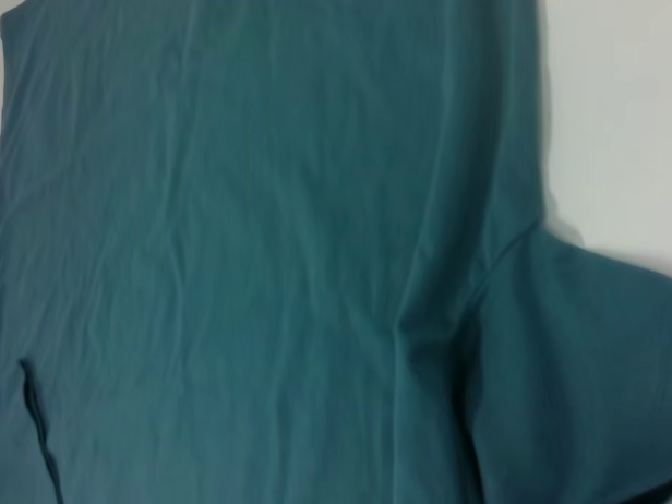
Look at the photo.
Prompt: In the actual world, the spot at pixel (426,266) is how far from the spot at pixel (599,332)?
Response: 0.076 m

Prompt: Between the spot at pixel (441,262) and the spot at pixel (295,235), how much farther out is the latter?
Response: 0.063 m

Prompt: Give me the direct distance from the spot at pixel (6,11) to the spot at pixel (441,262).
Response: 0.670 m

